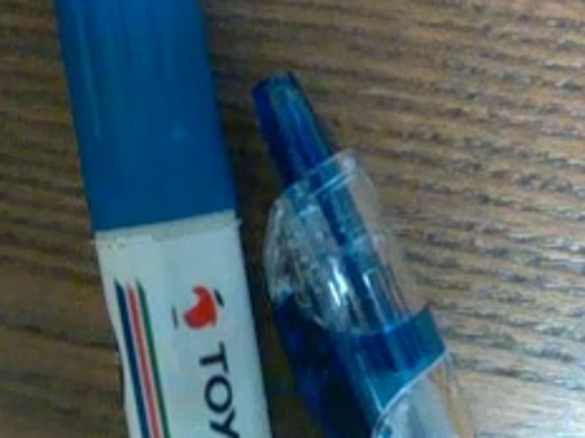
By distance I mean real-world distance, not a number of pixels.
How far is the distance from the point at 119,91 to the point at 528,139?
0.147 feet

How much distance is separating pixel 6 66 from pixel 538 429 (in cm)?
7.5

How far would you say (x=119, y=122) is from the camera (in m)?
0.081

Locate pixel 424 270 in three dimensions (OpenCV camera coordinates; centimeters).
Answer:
(1.5, 0.6, 9.5)

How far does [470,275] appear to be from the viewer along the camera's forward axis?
0.094m

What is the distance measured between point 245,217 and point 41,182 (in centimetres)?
2.5

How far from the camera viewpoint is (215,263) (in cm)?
8.2

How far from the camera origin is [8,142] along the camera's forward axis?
96mm

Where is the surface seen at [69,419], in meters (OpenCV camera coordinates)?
(-0.028, 0.025, 0.098)

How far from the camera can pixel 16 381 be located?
98 millimetres

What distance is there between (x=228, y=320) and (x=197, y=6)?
0.032 metres

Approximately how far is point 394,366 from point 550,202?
2.6 cm

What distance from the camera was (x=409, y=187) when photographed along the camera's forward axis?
9.4cm

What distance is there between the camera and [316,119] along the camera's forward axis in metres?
0.091

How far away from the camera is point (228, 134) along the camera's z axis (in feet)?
0.307

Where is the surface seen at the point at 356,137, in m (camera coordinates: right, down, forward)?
(0.007, -0.009, 0.094)

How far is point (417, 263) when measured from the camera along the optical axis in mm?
95

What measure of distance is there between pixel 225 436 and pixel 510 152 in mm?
44
